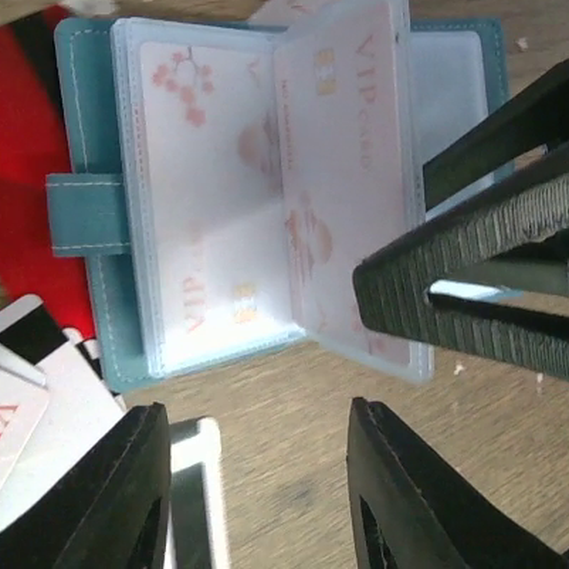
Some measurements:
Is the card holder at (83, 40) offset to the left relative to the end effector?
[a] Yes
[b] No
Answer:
a
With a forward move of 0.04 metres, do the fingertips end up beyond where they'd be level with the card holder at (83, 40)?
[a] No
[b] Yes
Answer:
a
